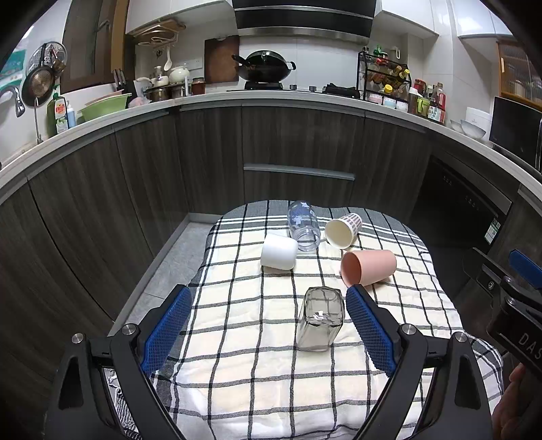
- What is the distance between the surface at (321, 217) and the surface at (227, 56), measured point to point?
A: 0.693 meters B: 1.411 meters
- B
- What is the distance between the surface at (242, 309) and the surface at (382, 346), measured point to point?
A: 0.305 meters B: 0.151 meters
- A
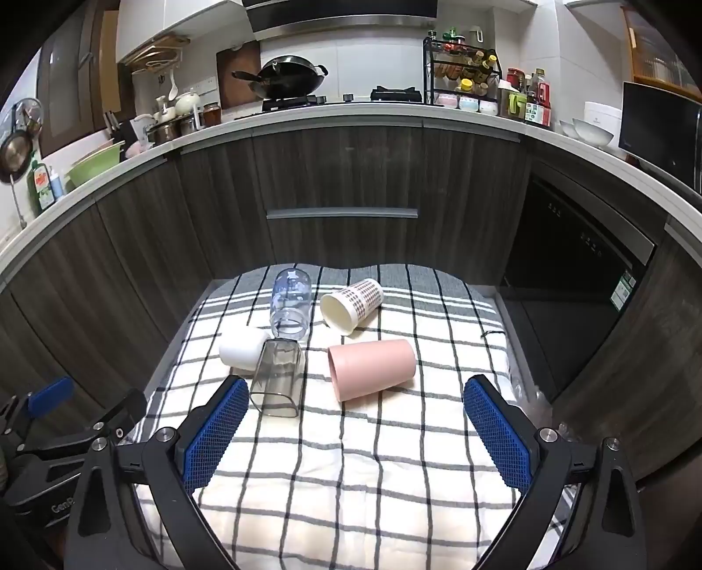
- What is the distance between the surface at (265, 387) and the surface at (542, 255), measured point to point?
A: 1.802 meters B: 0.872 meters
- B
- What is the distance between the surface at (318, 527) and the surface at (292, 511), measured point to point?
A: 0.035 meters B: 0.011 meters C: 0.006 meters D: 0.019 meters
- A
